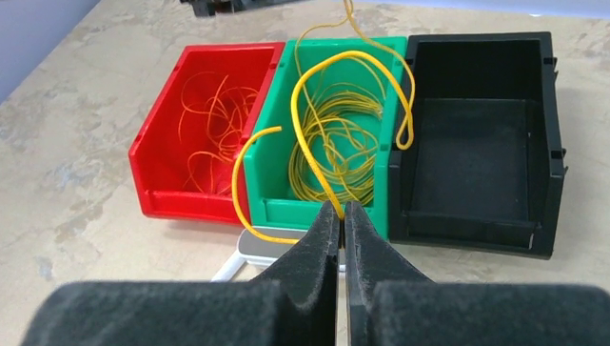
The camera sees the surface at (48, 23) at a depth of 73.0cm.
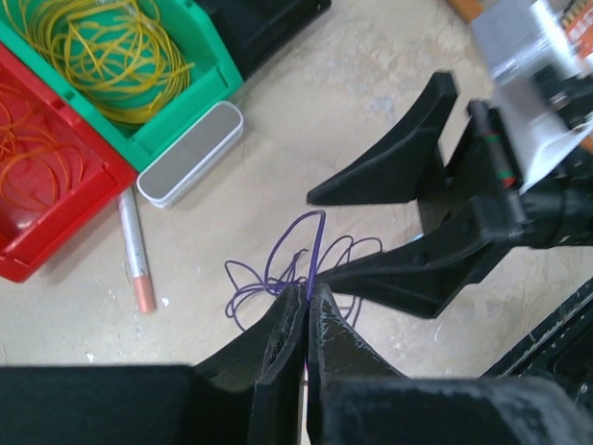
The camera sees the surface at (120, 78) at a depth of 33.9cm.
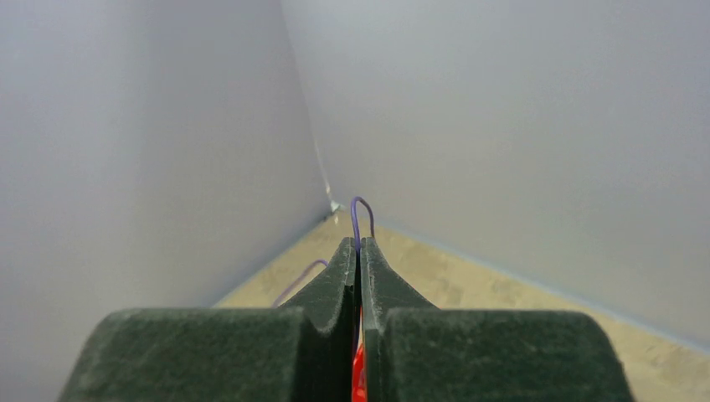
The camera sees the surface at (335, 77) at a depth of 79.3cm.
